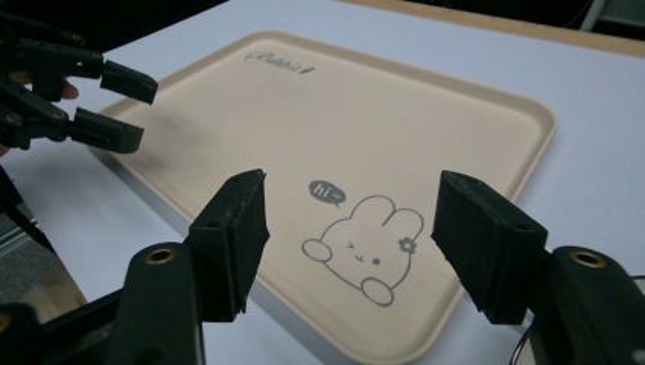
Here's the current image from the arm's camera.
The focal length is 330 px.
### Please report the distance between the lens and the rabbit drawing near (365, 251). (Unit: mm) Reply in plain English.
The depth of the rabbit drawing near (365, 251) is 213 mm.

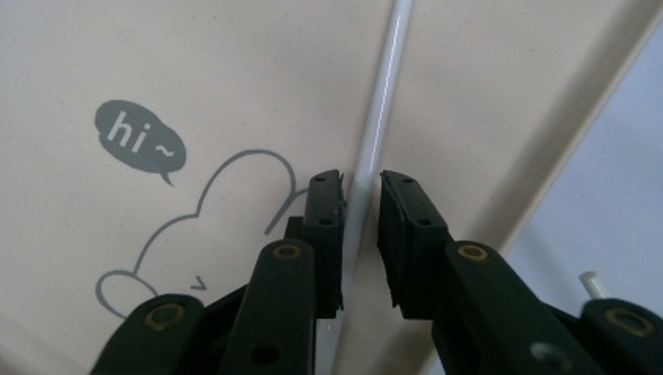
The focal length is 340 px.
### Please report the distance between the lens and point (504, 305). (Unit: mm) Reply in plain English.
The depth of point (504, 305) is 56 mm.

